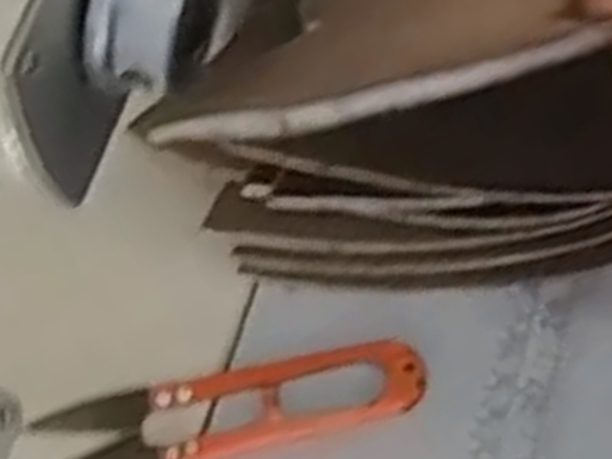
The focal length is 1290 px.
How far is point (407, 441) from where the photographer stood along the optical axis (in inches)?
14.81

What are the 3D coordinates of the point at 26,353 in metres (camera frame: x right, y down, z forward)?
(-0.083, 0.037, 0.389)

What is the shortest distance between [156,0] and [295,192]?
113 millimetres

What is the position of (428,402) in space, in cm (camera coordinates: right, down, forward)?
(3.6, 5.1, 38.0)

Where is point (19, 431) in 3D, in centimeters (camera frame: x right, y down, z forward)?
(-8.4, 5.9, 38.5)

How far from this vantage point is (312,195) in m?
0.368

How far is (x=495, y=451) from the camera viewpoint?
37.5cm

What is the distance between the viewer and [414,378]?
375 millimetres

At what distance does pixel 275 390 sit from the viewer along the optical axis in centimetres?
38.2

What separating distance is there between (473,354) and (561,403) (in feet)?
0.097

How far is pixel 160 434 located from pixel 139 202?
69 mm

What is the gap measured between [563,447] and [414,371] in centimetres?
4.9

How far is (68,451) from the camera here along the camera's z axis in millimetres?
382

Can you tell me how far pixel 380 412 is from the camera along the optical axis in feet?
1.235

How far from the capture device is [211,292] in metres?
0.392

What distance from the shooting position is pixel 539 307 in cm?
39.0

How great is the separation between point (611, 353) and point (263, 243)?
0.109 metres

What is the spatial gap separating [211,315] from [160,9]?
14.6cm
